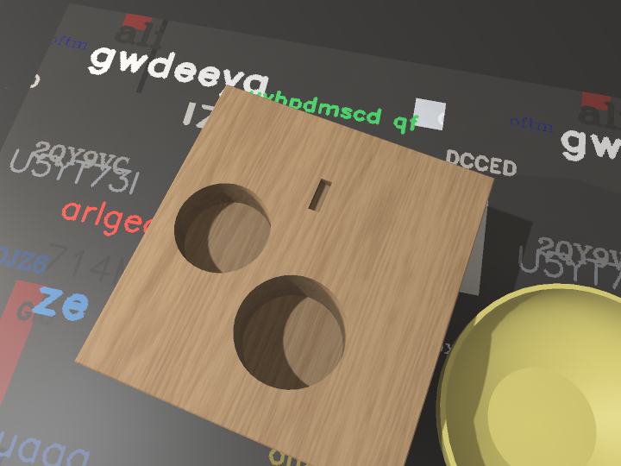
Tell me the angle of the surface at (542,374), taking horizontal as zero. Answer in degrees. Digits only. 0
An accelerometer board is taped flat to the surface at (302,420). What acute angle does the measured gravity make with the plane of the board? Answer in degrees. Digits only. 90
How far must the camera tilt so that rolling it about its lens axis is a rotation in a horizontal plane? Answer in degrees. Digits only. 21
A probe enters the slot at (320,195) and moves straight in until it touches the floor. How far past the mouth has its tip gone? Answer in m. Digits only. 0.005
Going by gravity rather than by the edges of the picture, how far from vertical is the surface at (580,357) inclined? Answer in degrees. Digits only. 58
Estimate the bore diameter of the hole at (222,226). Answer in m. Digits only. 0.041
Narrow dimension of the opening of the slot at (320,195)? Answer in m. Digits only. 0.005
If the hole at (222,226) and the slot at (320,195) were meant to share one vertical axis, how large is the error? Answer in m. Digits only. 0.044
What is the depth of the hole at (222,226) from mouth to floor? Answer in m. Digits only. 0.020
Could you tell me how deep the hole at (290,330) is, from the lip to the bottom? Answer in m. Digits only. 0.033
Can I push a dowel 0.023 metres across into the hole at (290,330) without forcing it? Yep.
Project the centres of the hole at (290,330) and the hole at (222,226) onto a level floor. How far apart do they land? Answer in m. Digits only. 0.053
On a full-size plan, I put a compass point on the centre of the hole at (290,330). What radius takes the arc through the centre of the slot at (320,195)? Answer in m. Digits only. 0.060
